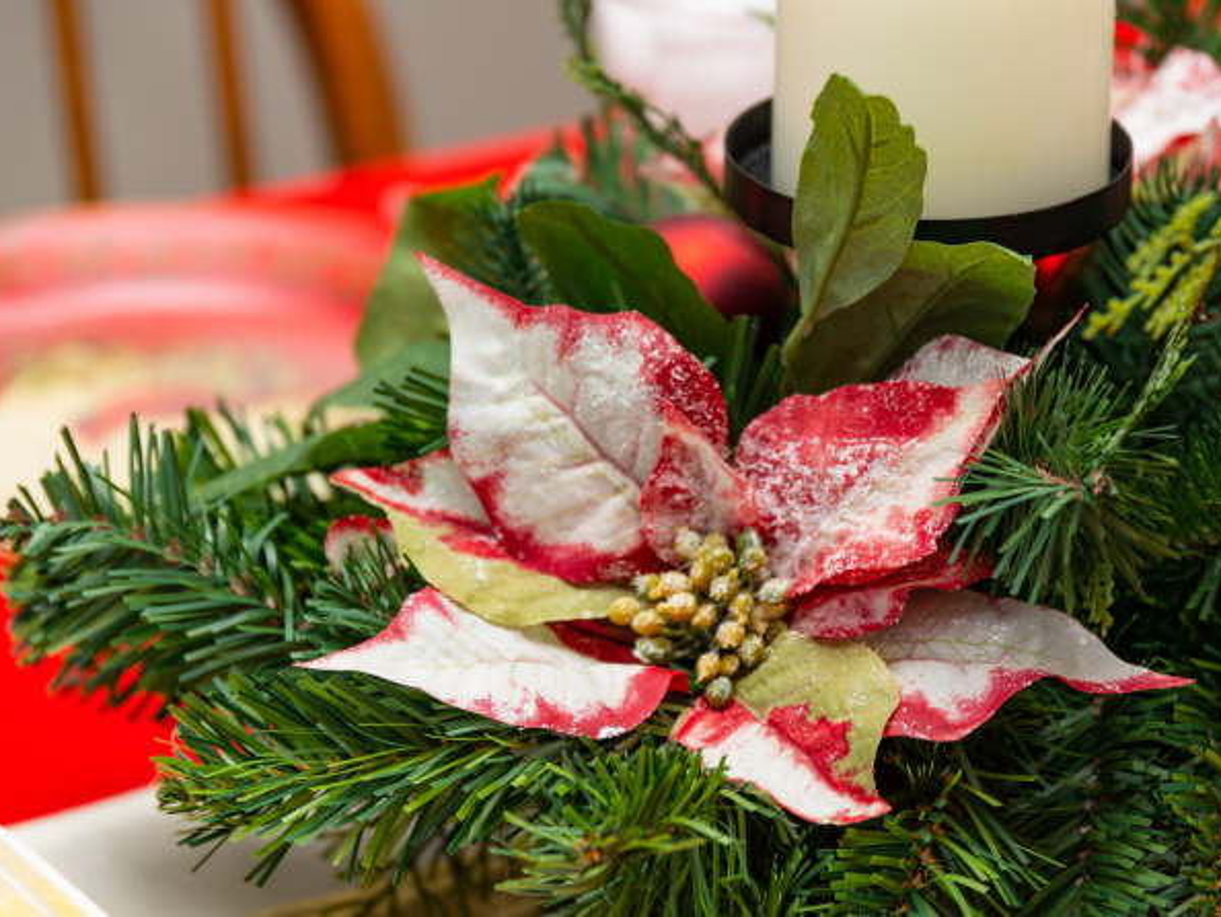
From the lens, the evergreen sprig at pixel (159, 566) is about 51 cm away.
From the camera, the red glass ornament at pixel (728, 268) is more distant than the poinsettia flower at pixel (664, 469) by 8 cm.
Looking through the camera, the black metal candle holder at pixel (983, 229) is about 48 cm away.
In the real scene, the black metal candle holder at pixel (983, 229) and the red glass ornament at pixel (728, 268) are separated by 10 cm, point to point.
